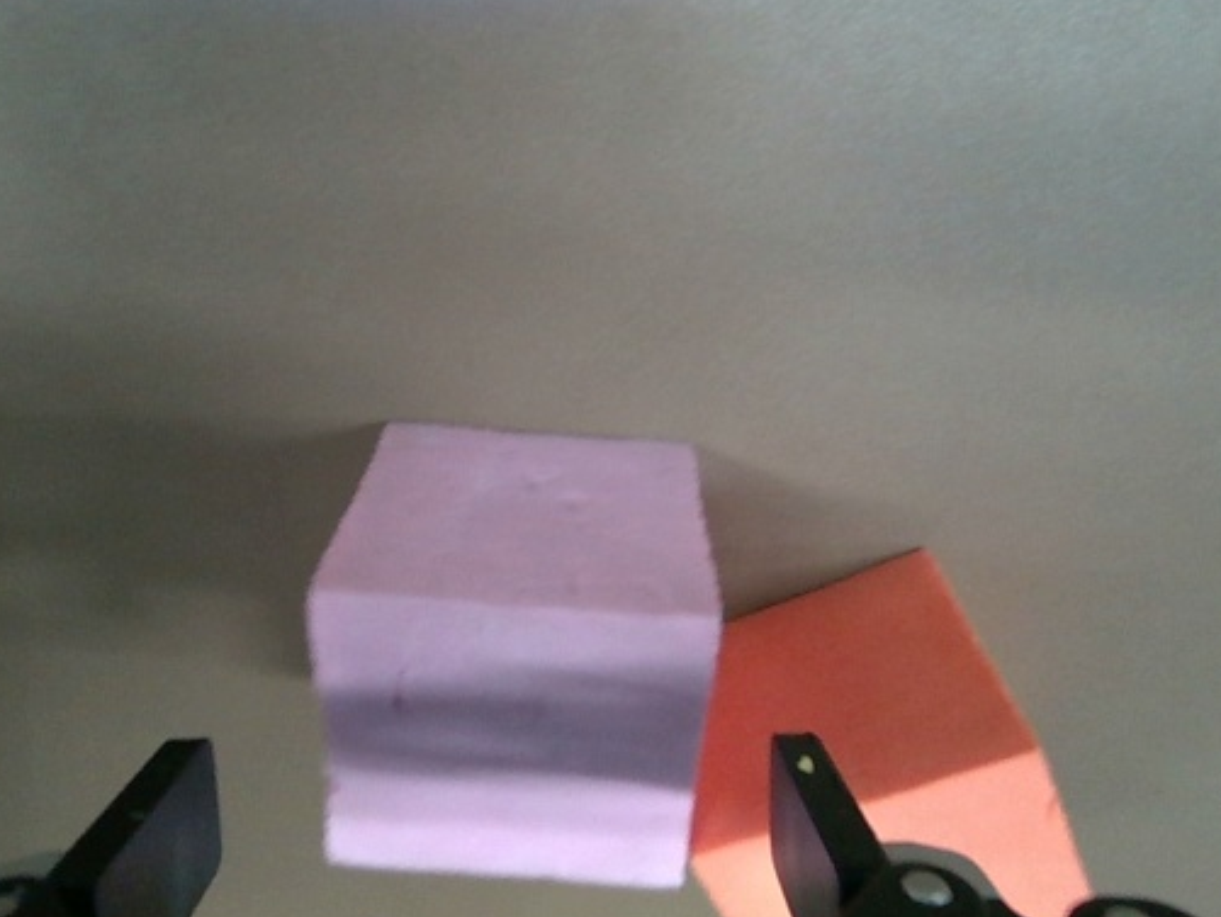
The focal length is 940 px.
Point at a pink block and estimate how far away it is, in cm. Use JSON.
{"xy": [516, 594], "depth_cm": 14.3}
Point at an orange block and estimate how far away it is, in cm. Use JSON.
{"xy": [874, 667], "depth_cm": 17.8}
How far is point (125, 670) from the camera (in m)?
0.220
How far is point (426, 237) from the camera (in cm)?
17.5
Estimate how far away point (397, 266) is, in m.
0.177
